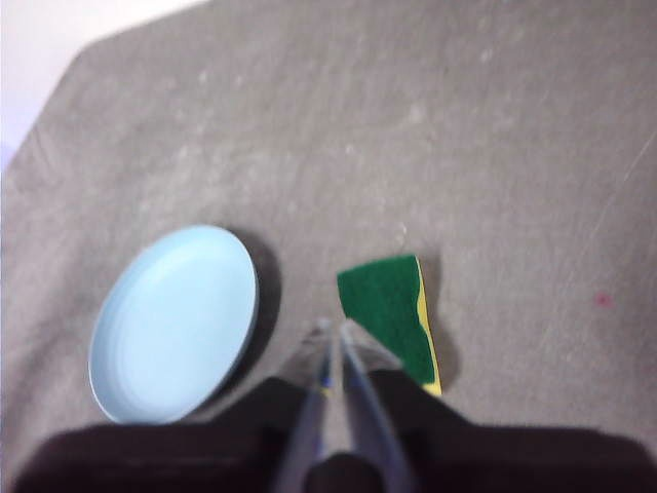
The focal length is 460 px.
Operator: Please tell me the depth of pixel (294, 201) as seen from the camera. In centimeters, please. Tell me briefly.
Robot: Pixel (294, 201) appears at a camera distance of 47.8 cm.
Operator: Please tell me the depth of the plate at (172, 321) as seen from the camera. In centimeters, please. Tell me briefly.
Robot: The plate at (172, 321) appears at a camera distance of 46.7 cm.
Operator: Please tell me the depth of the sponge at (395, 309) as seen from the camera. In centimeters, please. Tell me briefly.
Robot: The sponge at (395, 309) appears at a camera distance of 34.1 cm.
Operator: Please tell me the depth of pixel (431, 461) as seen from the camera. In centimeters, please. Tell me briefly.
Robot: Pixel (431, 461) appears at a camera distance of 5.4 cm.
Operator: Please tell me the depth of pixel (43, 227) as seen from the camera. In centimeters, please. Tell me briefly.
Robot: Pixel (43, 227) appears at a camera distance of 68.0 cm.
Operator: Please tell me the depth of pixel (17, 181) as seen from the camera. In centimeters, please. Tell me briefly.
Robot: Pixel (17, 181) appears at a camera distance of 79.1 cm.
